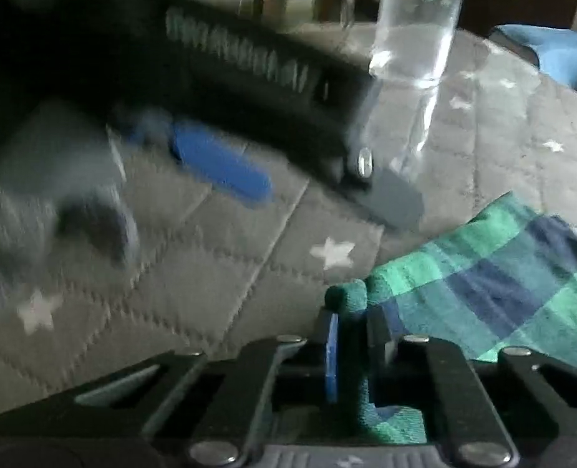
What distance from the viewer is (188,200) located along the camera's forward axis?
26.8 cm

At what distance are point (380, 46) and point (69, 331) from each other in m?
0.374

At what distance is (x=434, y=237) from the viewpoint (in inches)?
10.27

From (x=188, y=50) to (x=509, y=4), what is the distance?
2692 millimetres

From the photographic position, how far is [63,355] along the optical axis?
0.183 m

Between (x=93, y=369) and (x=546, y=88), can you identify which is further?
(x=546, y=88)

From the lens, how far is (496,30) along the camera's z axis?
1217 mm

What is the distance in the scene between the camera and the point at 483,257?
226 mm

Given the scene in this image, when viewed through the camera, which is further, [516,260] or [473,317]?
[516,260]

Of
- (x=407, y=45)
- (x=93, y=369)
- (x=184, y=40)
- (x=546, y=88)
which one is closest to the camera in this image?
(x=184, y=40)

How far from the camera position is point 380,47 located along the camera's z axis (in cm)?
42.1

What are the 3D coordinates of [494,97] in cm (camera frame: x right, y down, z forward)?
(21.2, -14.2, 43.2)

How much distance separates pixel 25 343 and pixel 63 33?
6.00 inches

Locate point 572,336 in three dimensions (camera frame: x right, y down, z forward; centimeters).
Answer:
(13.1, 5.0, 18.4)

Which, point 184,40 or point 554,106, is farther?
point 554,106

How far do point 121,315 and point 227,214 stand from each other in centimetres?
8.7

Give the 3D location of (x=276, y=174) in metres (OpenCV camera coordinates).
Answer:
(-0.008, -0.038, 0.294)

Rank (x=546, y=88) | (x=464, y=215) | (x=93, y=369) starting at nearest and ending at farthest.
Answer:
1. (x=93, y=369)
2. (x=464, y=215)
3. (x=546, y=88)

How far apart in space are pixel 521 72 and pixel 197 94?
54.8cm

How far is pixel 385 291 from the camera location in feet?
0.635

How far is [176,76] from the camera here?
89mm

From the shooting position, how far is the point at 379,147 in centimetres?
33.1

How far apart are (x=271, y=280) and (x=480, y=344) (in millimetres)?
104
